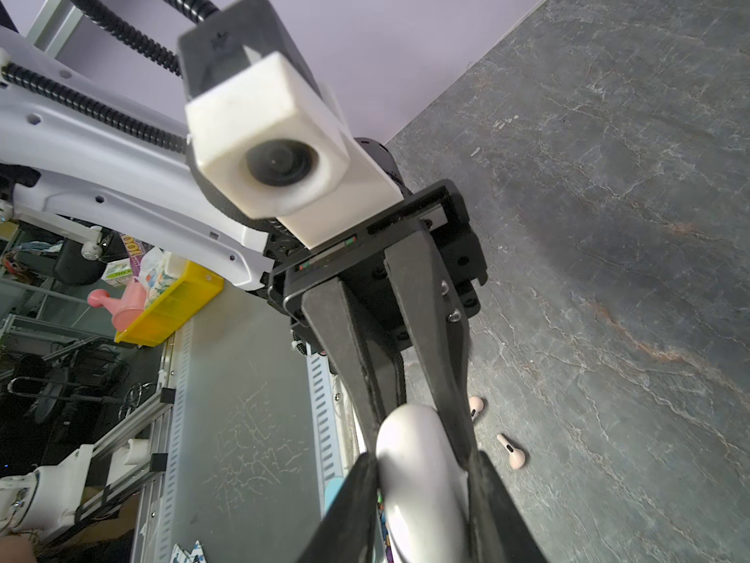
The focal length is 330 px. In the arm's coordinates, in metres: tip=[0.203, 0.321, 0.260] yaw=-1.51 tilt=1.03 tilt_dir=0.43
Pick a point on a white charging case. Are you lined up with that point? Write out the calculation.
White charging case: pixel (423, 509)
Where the gripper would land if it went straight down: (419, 474)
Error right in the picture ≈ 0.007 m
Error up in the picture ≈ -0.007 m
Picture right, in the arm's axes = (cos(yaw), sin(yaw)) = (cos(-1.51), sin(-1.51)) = (0.061, -0.998)
Picture up, in the arm's axes = (-sin(yaw), cos(yaw)) = (0.998, 0.061)
Move = error right × picture right + error up × picture up = 0.007 × (0.061, -0.998) + (-0.007) × (0.998, 0.061) = (-0.007, -0.007) m
Goal = tip + move = (0.203, 0.321) + (-0.007, -0.007) = (0.196, 0.314) m
Length of the move = √((-0.007)² + (-0.007)²) = 0.010 m
Lined up (within 0.02 m)? 0.010 < 0.02, so yes
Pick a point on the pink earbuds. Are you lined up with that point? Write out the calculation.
Pink earbuds: pixel (512, 450)
Where the gripper would land if it went straight down: (419, 474)
Error right in the picture ≈ -0.043 m, ignoring height (the point only appears right of the landing spot because of the viewpoint)
Error up in the picture ≈ 0.012 m
Picture right, in the arm's axes = (cos(yaw), sin(yaw)) = (cos(-1.51), sin(-1.51)) = (0.061, -0.998)
Picture up, in the arm's axes = (-sin(yaw), cos(yaw)) = (0.998, 0.061)
Move = error right × picture right + error up × picture up = -0.043 × (0.061, -0.998) + 0.012 × (0.998, 0.061) = (0.009, 0.044) m
Goal = tip + move = (0.203, 0.321) + (0.009, 0.044) = (0.212, 0.365) m
Length of the move = √(0.009² + 0.044²) = 0.045 m
Lined up (within 0.02 m)? 0.045 ≥ 0.02, so no
